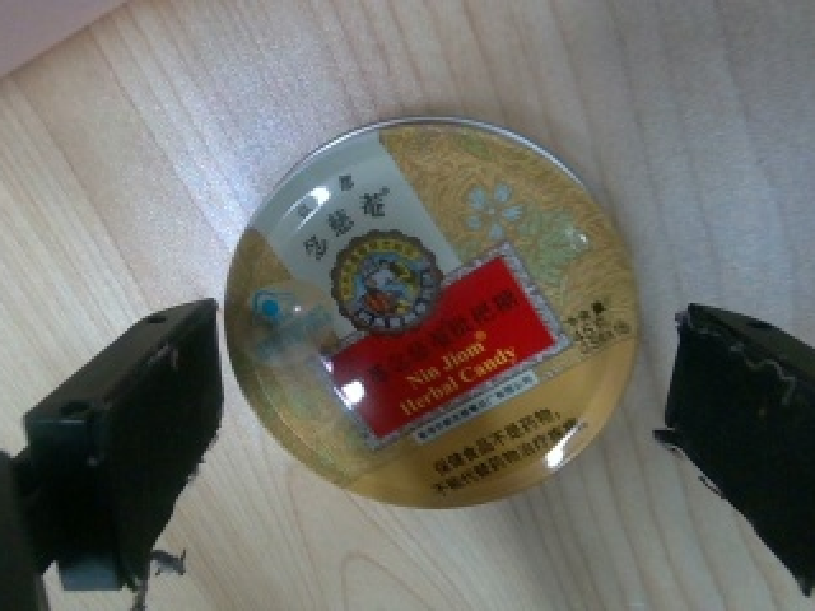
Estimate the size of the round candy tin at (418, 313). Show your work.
Real size ≈ 6.9 cm
Edges: (225, 313), (635, 313)
Size in the image = 635 − 225 = 410 px
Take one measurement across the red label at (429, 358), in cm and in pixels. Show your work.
Real size ≈ 3.8 cm
Edges: (350, 407), (528, 298)
Size in the image = √((528 − 350)² + (407 − 298)²) = 209 px
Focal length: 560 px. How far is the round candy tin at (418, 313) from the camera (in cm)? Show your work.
Depth = focal length × real size / size in the image = 560 × 6.9 / 410 = 9.4 cm
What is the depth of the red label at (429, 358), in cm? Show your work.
Depth = focal length × real size / size in the image = 560 × 3.8 / 209 = 10.2 cm
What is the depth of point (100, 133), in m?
0.11
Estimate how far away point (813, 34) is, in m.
0.09
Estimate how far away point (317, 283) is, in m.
0.10
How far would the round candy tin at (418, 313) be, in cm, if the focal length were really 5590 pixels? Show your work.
Depth = focal length × real size / size in the image = 5590 × 6.9 / 410 = 94.1 cm
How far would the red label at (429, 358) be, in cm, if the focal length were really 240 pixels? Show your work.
Depth = focal length × real size / size in the image = 240 × 3.8 / 209 = 4.4 cm
